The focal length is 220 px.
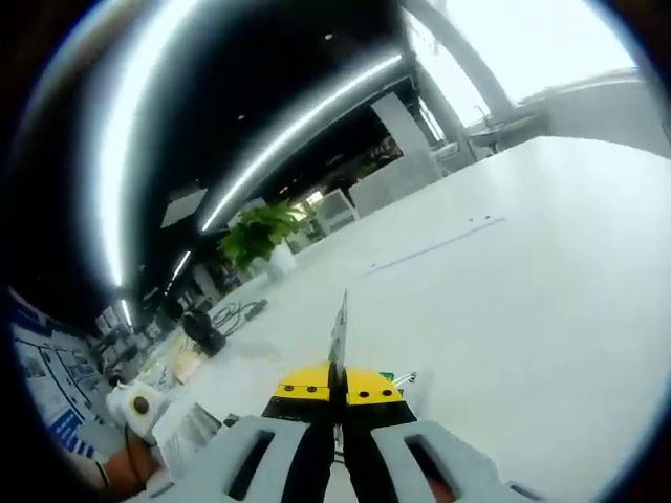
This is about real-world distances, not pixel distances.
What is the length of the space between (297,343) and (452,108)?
4.111 meters

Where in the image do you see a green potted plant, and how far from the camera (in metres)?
[257,233], 0.775 metres

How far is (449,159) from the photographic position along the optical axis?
2306 millimetres

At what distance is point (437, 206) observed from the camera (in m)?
0.530

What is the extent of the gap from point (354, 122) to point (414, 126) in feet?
4.239

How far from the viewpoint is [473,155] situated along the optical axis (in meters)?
2.040

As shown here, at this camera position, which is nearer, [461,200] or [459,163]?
[461,200]

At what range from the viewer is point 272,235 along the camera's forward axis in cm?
78.5

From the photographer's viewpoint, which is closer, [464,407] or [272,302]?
[464,407]

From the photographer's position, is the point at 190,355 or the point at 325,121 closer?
the point at 190,355

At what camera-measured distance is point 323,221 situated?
2.843 meters

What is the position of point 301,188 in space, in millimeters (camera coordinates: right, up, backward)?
(-1020, 1589, -4779)

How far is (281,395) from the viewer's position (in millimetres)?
74

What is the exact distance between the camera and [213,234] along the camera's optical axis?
4.543m

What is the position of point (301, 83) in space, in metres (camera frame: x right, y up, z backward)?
(-0.645, 2.501, -2.395)

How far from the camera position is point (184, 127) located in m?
1.769

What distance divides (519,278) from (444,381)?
127mm

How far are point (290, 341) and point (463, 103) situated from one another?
365.8cm
